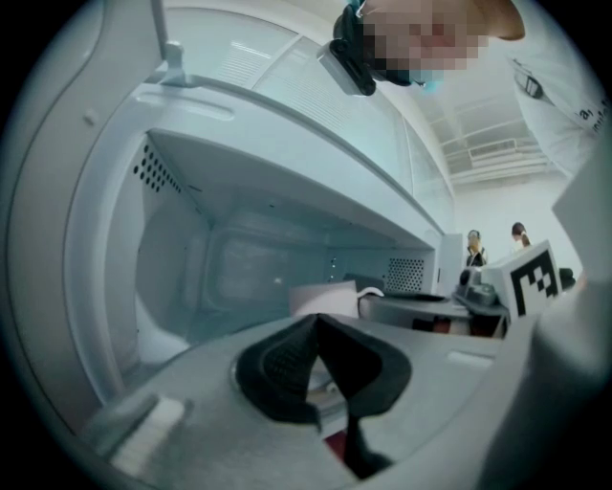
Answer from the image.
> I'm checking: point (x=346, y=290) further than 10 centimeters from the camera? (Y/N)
Y
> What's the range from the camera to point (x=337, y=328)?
8 centimeters
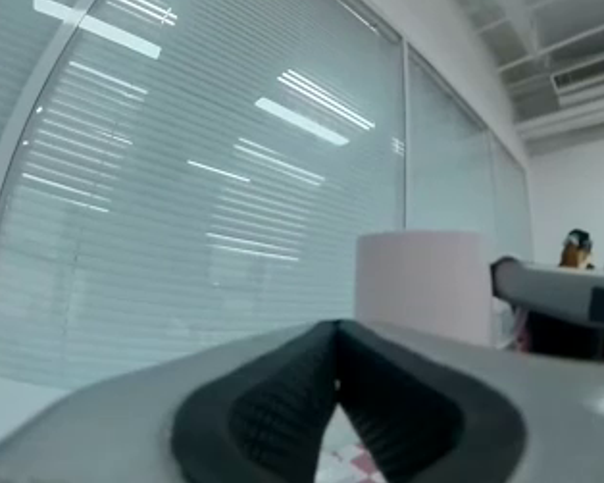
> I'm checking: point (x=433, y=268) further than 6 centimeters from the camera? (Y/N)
Y
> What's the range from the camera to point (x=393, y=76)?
118 centimeters
